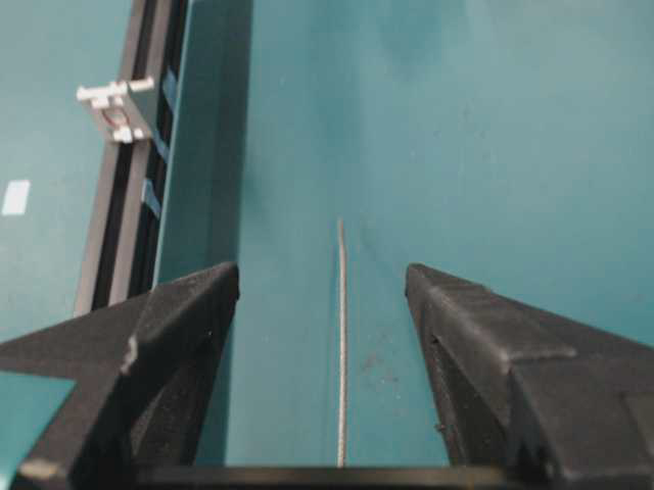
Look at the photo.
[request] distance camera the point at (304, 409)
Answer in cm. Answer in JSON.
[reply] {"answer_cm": 24.1}
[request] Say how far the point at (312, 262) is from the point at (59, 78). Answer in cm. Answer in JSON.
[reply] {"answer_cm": 17.0}
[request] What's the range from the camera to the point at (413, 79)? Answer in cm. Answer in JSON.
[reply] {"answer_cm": 30.5}
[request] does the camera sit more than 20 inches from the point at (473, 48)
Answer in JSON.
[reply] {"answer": false}
